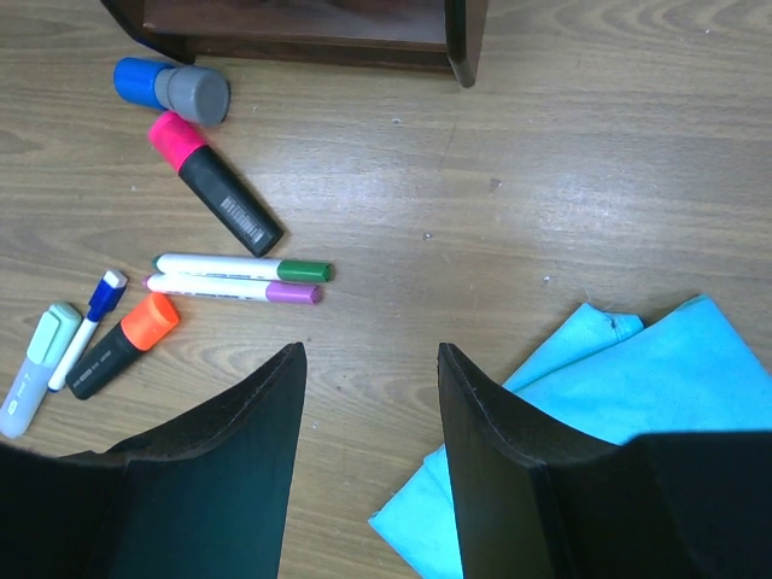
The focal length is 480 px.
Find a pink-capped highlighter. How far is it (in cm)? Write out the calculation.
Location: (177, 141)
Edge pixels: (158, 120), (271, 247)
Size in the image = sqrt((271 - 158)^2 + (247 - 120)^2) = 170 px
True size ≈ 10.7 cm
Distance = focal length * true size / size in the image = 480 * 10.7 / 170 = 30.2 cm
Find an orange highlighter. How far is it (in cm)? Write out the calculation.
Location: (151, 320)
Edge pixels: (109, 332), (134, 360)
Size in the image = sqrt((134 - 109)^2 + (360 - 332)^2) = 38 px
True size ≈ 2.5 cm
Distance = focal length * true size / size in the image = 480 * 2.5 / 38 = 31.6 cm
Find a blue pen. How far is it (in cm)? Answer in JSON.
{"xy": [111, 288], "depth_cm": 31.9}
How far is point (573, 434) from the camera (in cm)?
7.7
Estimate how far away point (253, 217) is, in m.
0.286
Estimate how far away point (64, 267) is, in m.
0.342
